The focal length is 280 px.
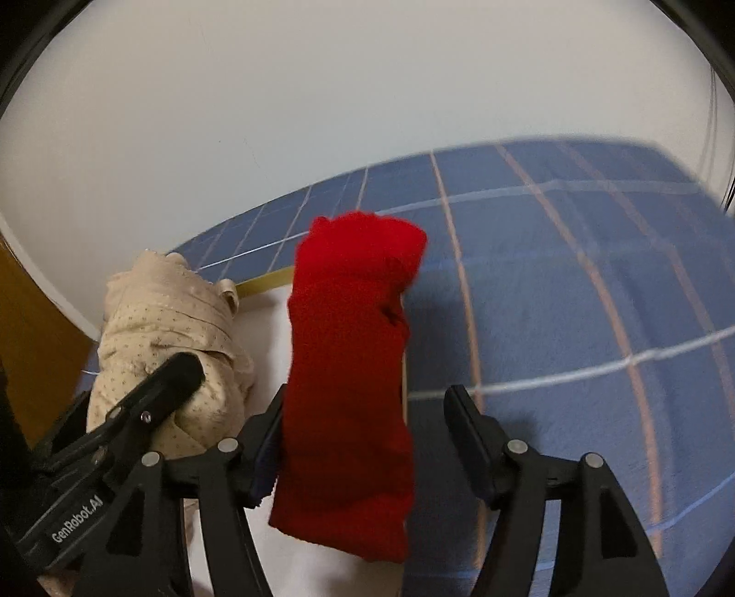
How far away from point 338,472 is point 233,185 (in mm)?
409

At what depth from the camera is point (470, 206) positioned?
0.212 m

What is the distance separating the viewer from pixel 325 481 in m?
0.079

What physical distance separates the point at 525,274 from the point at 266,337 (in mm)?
185

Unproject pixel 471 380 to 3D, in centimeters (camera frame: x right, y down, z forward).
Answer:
(4.9, 3.3, 13.3)

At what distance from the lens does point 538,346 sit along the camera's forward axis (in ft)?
0.424

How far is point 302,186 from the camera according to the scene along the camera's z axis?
0.366 meters

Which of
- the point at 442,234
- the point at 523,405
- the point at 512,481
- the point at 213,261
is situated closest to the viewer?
the point at 512,481

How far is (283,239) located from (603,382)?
300mm

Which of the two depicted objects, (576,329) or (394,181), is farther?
(394,181)

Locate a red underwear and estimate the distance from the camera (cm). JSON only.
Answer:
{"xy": [349, 345], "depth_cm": 9.3}

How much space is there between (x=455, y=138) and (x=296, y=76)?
221mm

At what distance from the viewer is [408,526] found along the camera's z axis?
100 millimetres

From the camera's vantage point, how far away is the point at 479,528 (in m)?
0.089

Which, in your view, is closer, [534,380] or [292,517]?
[292,517]

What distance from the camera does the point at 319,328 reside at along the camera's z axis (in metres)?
0.095

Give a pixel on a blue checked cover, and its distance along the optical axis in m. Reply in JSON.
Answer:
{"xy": [574, 299], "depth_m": 0.136}

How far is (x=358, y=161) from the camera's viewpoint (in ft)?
1.130

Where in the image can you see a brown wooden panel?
[32, 322]

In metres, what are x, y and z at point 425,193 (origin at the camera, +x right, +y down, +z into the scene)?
(0.049, -0.113, 0.242)
